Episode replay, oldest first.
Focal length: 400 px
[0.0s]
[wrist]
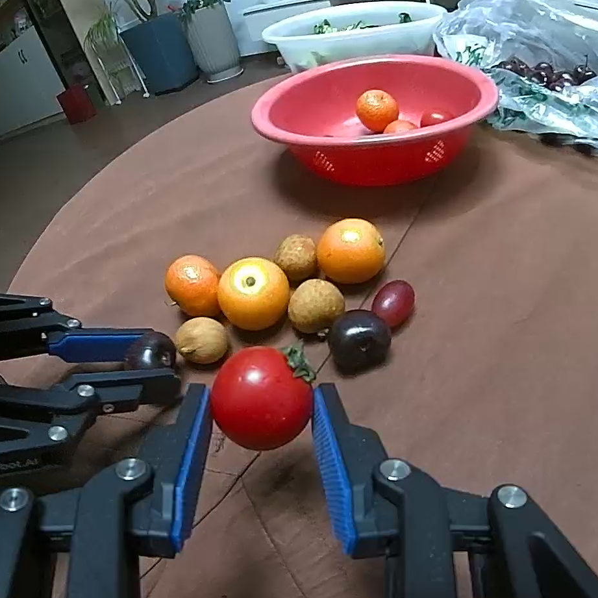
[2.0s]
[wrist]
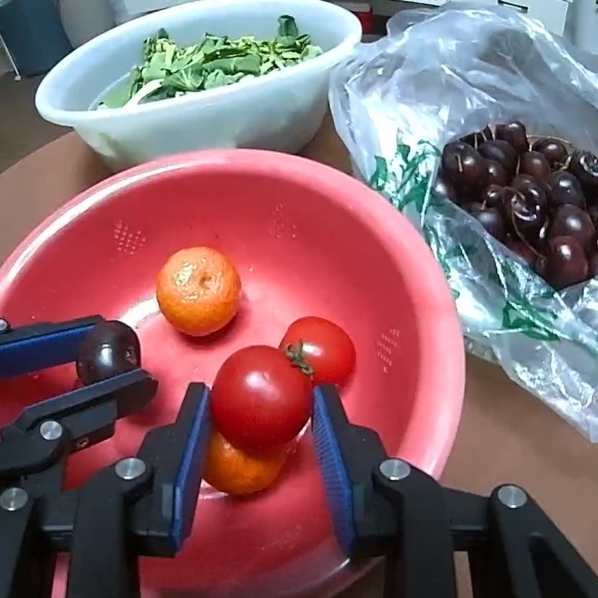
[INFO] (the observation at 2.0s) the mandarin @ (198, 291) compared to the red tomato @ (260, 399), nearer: the red tomato
